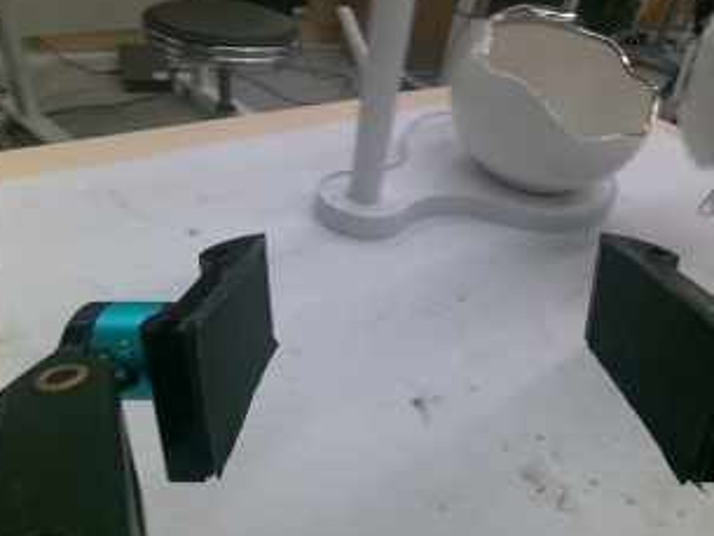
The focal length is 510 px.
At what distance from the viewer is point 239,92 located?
2.10 metres

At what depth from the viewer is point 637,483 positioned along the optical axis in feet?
0.63

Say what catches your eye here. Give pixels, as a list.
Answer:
- eggshell-shaped bowl (553, 113)

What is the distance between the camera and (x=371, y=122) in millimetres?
278

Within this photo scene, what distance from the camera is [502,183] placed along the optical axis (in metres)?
0.35

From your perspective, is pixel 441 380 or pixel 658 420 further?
pixel 441 380

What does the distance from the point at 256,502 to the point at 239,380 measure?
9.9cm

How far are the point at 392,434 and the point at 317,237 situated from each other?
0.13 metres

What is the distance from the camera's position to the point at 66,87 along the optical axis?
191.1 centimetres

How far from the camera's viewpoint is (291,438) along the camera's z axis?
190 millimetres

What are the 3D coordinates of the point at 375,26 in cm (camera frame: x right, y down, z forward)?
(0.9, -12.0, 24.9)

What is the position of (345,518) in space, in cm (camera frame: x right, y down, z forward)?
(-0.4, 8.3, 16.9)

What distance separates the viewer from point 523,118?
0.29 m

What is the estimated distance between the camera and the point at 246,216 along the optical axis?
0.30 meters

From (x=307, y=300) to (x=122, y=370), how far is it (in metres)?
0.17

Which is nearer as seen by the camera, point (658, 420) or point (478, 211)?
point (658, 420)

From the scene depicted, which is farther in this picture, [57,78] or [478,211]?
[57,78]

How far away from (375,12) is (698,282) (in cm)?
26.2
